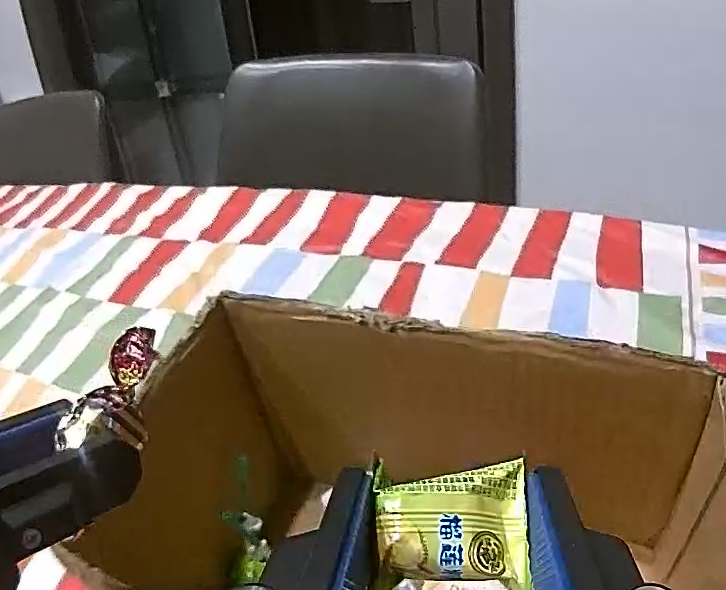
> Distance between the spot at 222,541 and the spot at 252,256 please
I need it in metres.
0.340
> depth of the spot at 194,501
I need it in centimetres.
28.0
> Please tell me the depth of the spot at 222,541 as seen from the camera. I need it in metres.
0.303
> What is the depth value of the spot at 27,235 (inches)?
29.1
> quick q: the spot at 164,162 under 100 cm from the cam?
No
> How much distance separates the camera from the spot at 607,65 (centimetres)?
116.0
